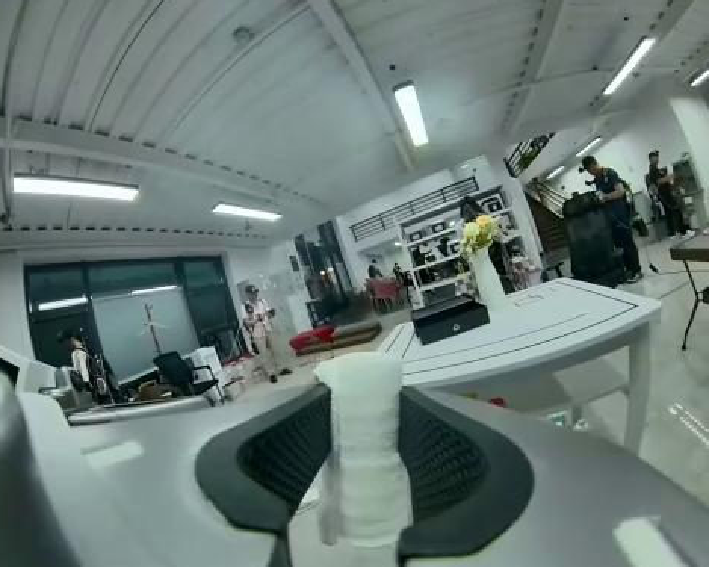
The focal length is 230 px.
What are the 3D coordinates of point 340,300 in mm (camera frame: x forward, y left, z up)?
(5035, 304, -368)

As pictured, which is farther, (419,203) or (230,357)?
(419,203)

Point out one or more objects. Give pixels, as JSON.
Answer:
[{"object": "small white cloth-like roll", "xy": [365, 460]}]

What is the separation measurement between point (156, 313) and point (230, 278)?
161.5 cm

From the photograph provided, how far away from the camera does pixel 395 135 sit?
2.563 m

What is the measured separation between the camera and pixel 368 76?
1.565 metres

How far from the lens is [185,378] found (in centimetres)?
265.6

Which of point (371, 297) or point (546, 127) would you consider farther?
point (371, 297)

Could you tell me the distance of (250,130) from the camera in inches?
79.73

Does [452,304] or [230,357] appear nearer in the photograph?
[452,304]

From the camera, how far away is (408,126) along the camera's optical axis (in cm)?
217.0

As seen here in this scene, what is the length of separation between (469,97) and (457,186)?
2378 mm

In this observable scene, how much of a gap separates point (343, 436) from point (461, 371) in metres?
0.462

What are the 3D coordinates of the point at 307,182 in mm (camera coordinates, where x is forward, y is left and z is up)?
(3545, 784, 1666)

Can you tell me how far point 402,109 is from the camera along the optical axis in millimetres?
1877

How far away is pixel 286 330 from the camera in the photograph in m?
4.727

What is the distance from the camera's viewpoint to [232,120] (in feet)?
5.854

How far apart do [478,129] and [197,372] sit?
6.118 meters
